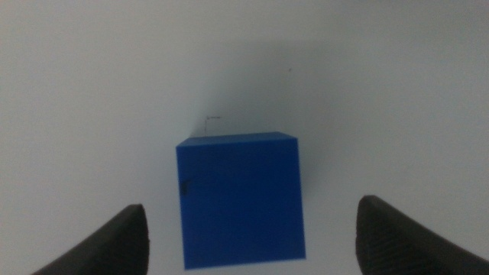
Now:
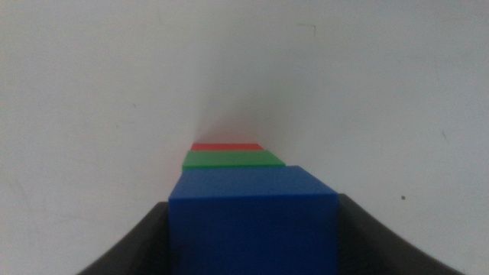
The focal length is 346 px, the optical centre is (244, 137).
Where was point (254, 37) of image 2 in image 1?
out of view
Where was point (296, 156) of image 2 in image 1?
out of view
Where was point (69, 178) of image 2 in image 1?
out of view
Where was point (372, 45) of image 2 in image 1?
out of view
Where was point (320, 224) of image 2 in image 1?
moved
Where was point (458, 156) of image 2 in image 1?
out of view
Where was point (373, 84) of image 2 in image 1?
out of view
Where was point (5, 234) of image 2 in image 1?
out of view
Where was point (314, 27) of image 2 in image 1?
out of view
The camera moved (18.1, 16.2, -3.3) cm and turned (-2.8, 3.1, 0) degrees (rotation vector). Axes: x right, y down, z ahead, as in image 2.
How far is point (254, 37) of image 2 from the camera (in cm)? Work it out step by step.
Match in image 1: out of view, so can't triangulate
Depth by eye ≈ 26.0 cm
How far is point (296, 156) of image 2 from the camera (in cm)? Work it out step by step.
Match in image 1: out of view, so can't triangulate
Depth by eye ≈ 27.1 cm
